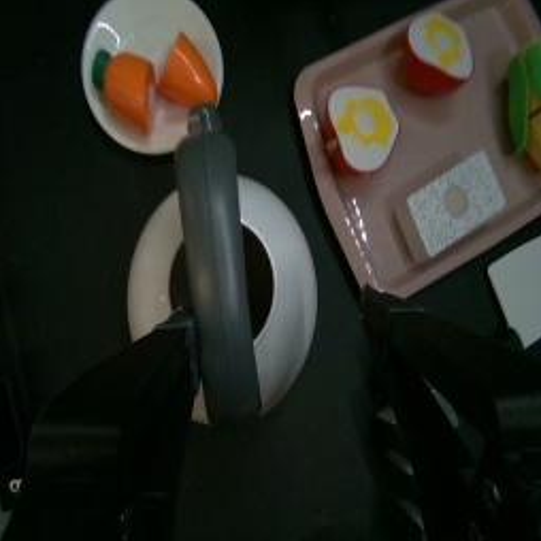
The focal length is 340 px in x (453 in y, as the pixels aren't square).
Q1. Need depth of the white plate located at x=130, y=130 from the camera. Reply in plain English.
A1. 0.295 m from the camera.

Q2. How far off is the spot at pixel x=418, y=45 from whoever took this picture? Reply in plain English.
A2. It's about 0.310 m away.

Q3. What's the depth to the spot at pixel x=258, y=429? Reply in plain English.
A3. I'd estimate 0.285 m.

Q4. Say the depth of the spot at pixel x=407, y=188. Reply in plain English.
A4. About 0.322 m.

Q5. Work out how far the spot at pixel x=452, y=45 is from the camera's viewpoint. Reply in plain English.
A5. Close to 0.313 m.

